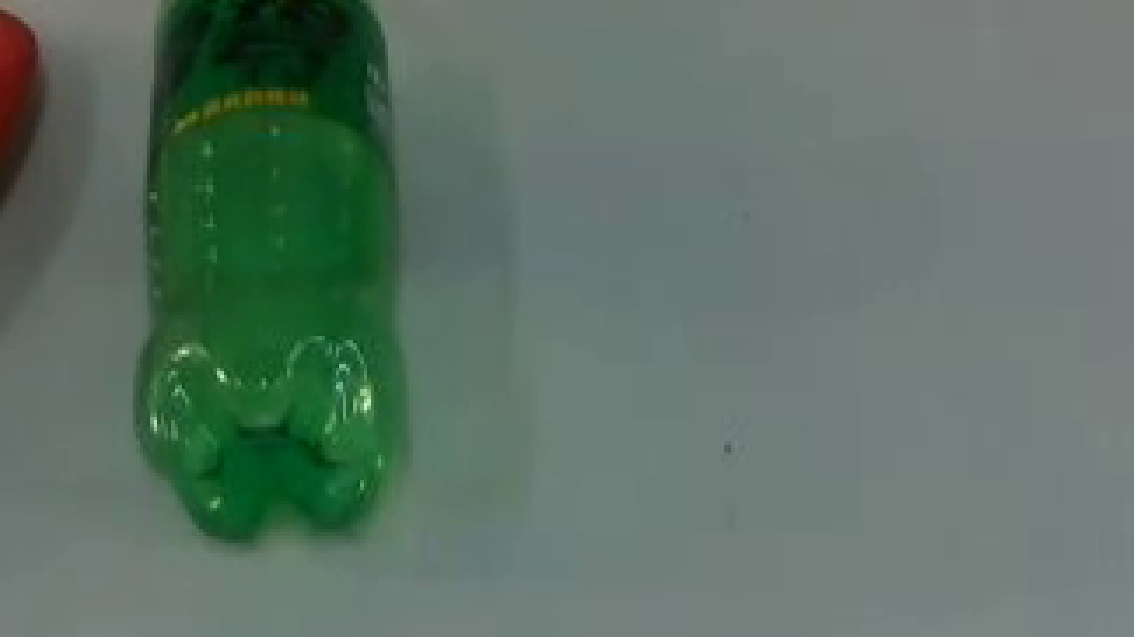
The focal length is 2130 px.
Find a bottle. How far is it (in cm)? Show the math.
Location: (271, 358)
Edge pixels: (148, 194), (393, 194)
Size in pixels = 393 - 148 = 245 px
Actual size: about 6.0 cm
Distance = focal length * actual size / size in pixels = 2130 * 6.0 / 245 = 52.2 cm
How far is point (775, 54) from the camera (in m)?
0.638
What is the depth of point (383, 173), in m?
0.542
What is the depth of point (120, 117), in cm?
61.9
